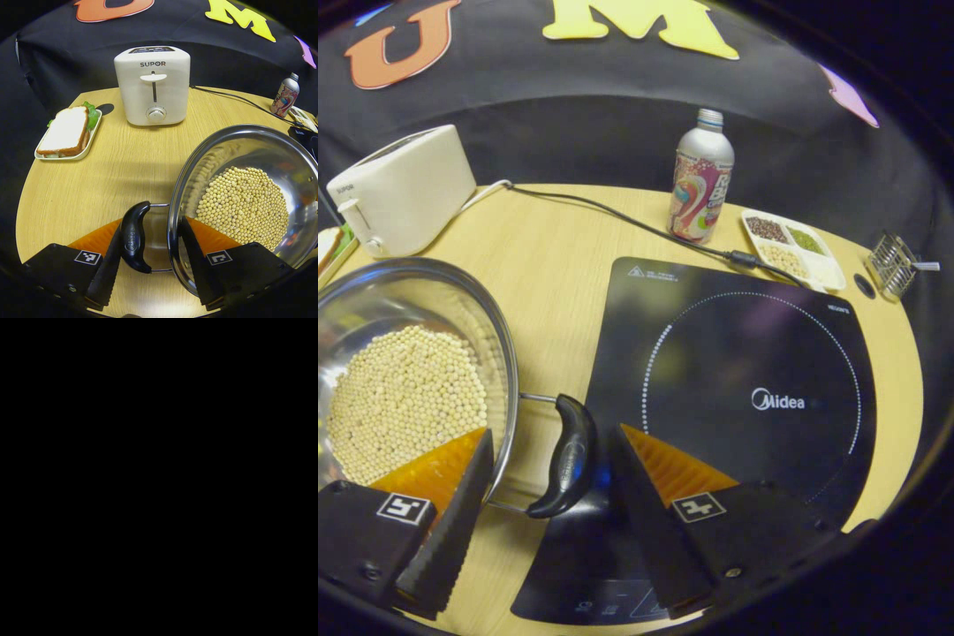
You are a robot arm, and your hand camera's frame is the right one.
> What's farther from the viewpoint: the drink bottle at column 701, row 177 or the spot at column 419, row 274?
drink bottle at column 701, row 177
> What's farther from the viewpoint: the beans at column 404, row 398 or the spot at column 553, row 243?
spot at column 553, row 243
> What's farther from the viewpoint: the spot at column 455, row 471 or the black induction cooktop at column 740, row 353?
black induction cooktop at column 740, row 353
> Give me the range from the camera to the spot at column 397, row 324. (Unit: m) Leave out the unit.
0.185
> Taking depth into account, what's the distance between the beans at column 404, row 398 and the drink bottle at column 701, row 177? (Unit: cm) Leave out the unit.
37.6
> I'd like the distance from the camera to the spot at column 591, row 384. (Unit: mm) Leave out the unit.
188
